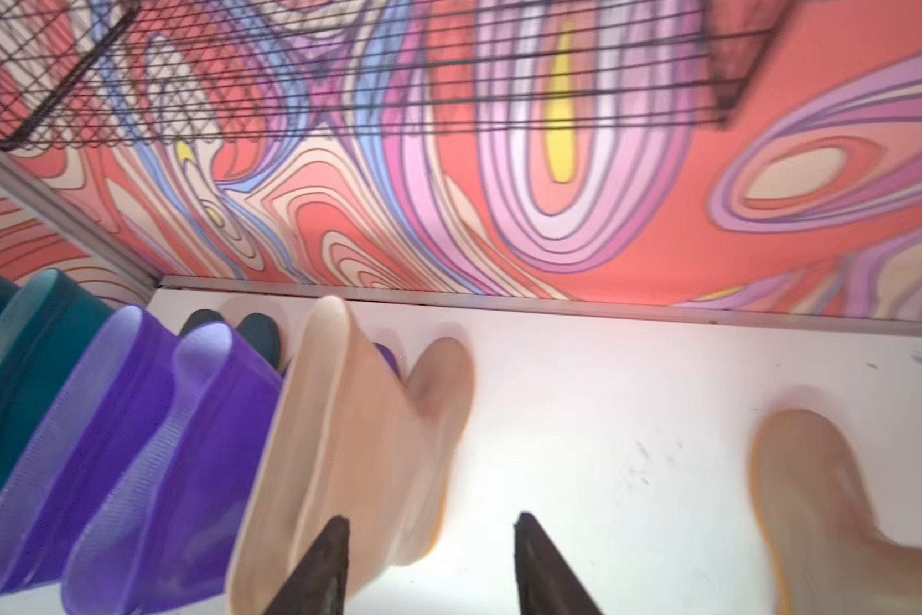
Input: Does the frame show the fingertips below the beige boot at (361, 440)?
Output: Yes.
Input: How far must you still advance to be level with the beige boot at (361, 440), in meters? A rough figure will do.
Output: 0.12 meters.
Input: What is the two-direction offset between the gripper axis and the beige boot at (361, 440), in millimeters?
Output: Left 47 millimeters, then down 78 millimeters.
